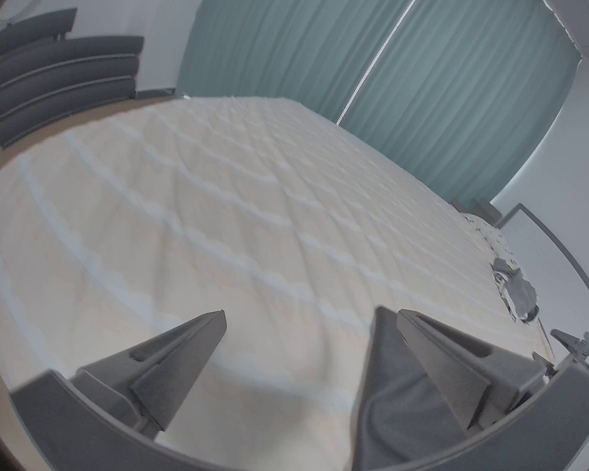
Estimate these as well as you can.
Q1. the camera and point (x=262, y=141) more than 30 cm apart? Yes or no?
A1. yes

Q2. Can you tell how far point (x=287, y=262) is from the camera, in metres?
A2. 0.187 m

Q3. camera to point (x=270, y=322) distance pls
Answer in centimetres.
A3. 14.1 cm

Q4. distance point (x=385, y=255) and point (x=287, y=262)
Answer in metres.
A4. 0.175 m

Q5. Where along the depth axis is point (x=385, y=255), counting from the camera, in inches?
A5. 10.9 in

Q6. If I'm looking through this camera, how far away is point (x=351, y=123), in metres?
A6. 1.313 m

